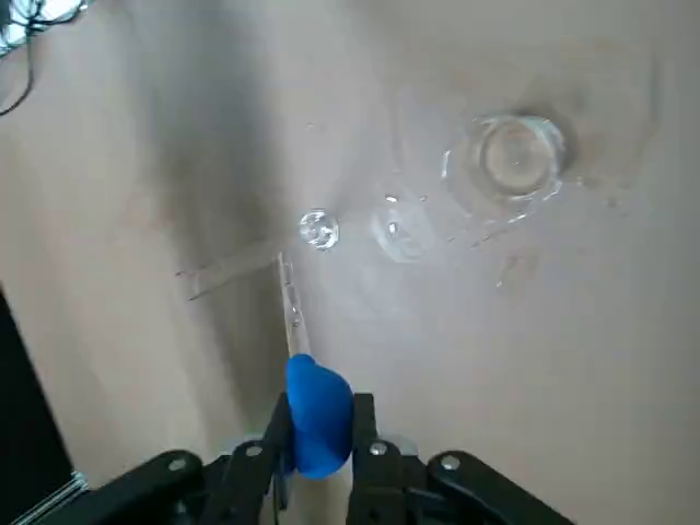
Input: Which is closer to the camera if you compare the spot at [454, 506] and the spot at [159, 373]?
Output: the spot at [454, 506]
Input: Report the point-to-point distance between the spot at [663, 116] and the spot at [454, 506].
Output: approx. 43.1 cm
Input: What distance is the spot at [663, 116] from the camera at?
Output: approx. 38.2 cm
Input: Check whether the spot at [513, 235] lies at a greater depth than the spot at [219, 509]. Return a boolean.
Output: true
